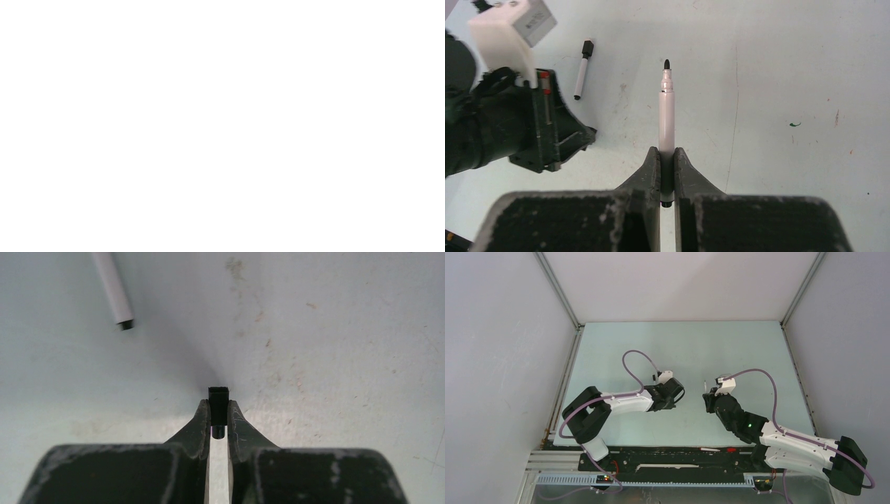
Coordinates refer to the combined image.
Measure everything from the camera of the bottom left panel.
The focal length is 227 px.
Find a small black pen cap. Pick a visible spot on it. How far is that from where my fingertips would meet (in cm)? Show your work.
Where the fingertips would meet: at (220, 405), depth ≈ 14.9 cm
Small black pen cap: at (218, 395), depth ≈ 14.1 cm
Ahead = object depth − fingertip depth = 14.1 − 14.9 = -0.8 cm
Right of the fingertips ≈ -0.1 cm
Down from the fingertips ≈ -0.7 cm
Total distance = √(ahead² + right² + down²) = √((-0.8)² + (-0.1)² + (-0.7)²) = 1.1 cm
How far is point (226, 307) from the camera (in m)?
0.145
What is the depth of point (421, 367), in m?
0.171
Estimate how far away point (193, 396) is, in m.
0.159
